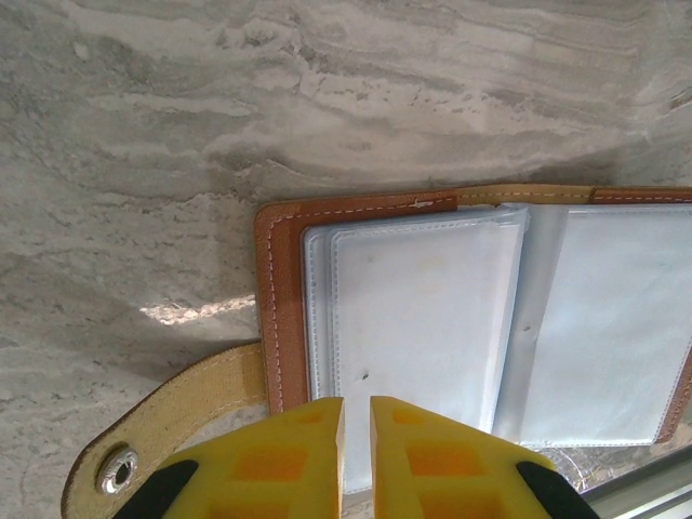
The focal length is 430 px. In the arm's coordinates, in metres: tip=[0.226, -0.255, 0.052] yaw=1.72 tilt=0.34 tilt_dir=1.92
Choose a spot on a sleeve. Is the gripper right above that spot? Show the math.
Sleeve: pixel (422, 325)
Going straight down, the gripper lands at: (320, 344)
Error right in the picture: about 0.029 m
Error up in the picture: about 0.004 m
Picture right, in the arm's axes = (cos(yaw), sin(yaw)) = (cos(1.72), sin(1.72)) = (-0.149, 0.989)
Picture up, in the arm's axes = (-sin(yaw), cos(yaw)) = (-0.989, -0.149)
Move = error right * picture right + error up * picture up = 0.029 * (-0.149, 0.989) + 0.004 * (-0.989, -0.149) = (-0.008, 0.028) m
New position = tip + move = (0.226, -0.255) + (-0.008, 0.028) = (0.218, -0.227) m
Length of the move = sqrt((-0.008)^2 + 0.028^2) = 0.029 m
Lined up (within 0.02 m)? 0.029 >= 0.02, so no
